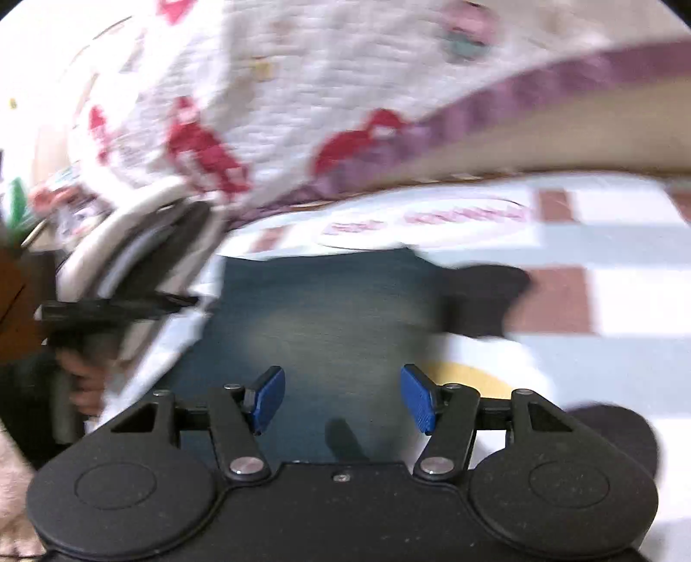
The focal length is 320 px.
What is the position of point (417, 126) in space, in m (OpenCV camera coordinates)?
(0.086, -0.219, 0.358)

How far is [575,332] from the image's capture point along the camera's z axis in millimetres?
186

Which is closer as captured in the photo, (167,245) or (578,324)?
(578,324)

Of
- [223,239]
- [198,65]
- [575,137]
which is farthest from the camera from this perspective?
[223,239]

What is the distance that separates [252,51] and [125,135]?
49.2 cm

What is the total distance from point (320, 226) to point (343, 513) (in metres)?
0.434

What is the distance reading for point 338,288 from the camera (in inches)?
9.35

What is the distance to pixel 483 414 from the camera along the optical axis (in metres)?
0.086

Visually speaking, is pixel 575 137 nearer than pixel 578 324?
No

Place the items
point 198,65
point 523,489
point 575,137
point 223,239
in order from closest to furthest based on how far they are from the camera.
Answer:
point 523,489 < point 575,137 < point 198,65 < point 223,239

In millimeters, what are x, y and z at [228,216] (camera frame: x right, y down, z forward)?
(-262, -180, 641)

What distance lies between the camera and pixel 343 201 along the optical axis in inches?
18.79

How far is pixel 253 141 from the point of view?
1.563 ft

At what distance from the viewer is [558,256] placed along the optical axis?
23.4cm

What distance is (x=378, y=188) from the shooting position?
458 mm

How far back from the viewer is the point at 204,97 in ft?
1.414

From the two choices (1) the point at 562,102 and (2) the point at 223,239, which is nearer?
(1) the point at 562,102

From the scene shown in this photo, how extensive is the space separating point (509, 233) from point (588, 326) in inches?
4.91

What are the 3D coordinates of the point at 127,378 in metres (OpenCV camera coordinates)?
(-0.355, 0.124, 0.413)

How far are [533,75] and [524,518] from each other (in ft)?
1.256

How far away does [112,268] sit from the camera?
41.7cm

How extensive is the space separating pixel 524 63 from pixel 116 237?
62.0 cm

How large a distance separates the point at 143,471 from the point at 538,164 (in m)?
0.438
